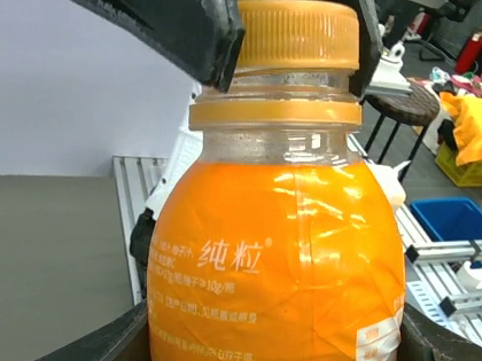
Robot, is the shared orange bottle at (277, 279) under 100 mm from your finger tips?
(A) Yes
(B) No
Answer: (A) Yes
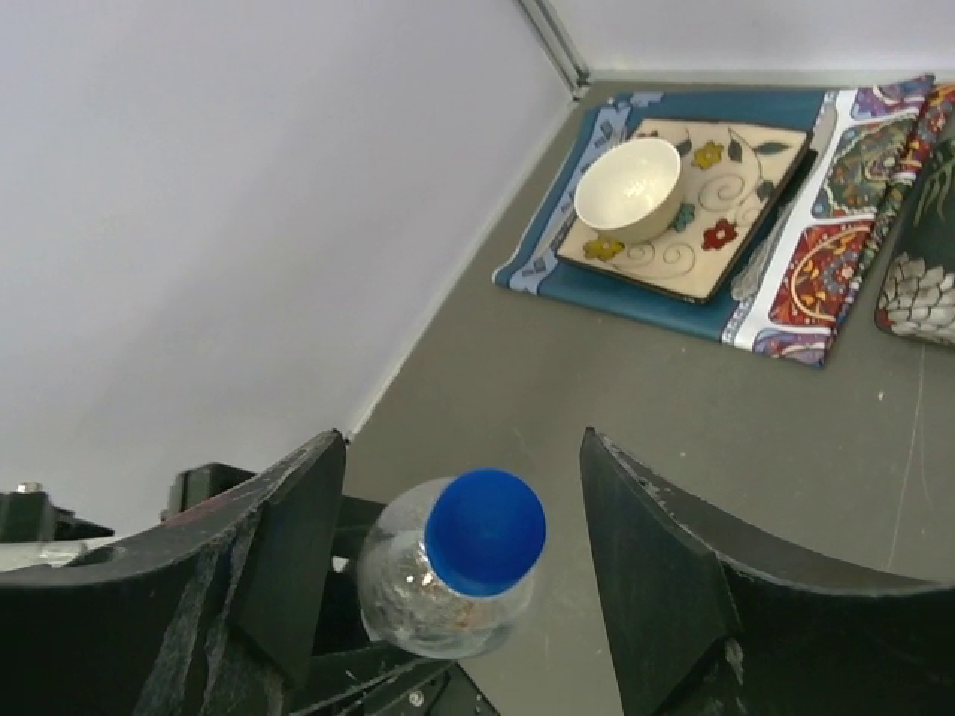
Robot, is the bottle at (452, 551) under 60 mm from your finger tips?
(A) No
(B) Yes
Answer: (B) Yes
